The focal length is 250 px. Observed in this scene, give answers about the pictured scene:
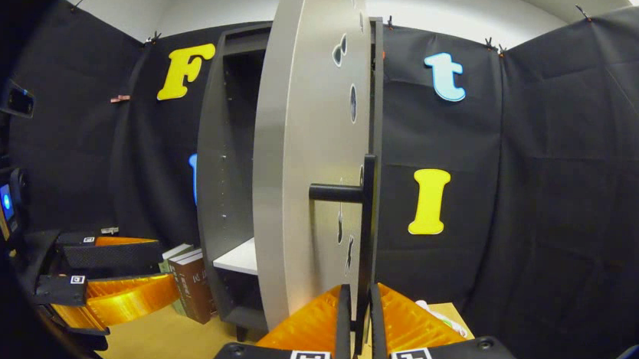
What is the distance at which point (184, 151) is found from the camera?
0.819 meters

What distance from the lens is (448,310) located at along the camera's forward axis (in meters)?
0.682

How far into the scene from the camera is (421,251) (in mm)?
876

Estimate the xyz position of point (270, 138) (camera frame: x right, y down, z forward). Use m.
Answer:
(-0.022, -0.021, 0.108)

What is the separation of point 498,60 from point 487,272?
1.195 m

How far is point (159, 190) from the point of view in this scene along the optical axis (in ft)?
2.728

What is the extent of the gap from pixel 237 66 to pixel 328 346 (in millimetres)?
549

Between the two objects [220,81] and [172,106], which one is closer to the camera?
[220,81]

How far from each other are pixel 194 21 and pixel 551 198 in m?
1.819

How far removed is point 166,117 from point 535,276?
1.624 m

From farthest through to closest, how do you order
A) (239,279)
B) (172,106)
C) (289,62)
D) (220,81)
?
(172,106), (239,279), (220,81), (289,62)

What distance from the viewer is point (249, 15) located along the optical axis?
34.45 inches

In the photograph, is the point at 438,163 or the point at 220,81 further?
the point at 438,163

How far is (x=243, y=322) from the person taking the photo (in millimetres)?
485

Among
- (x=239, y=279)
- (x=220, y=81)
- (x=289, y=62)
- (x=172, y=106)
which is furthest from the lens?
(x=172, y=106)

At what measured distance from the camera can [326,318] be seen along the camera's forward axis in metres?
0.096

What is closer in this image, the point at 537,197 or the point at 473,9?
the point at 537,197

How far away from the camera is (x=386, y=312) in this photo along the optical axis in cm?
9.5

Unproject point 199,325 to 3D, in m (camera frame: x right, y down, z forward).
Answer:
(-0.382, 0.493, 0.547)

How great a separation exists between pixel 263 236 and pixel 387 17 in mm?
1228

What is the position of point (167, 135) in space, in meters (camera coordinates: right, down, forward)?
(-0.611, -0.188, 0.822)

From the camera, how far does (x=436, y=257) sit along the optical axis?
879mm

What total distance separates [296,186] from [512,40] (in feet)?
5.037
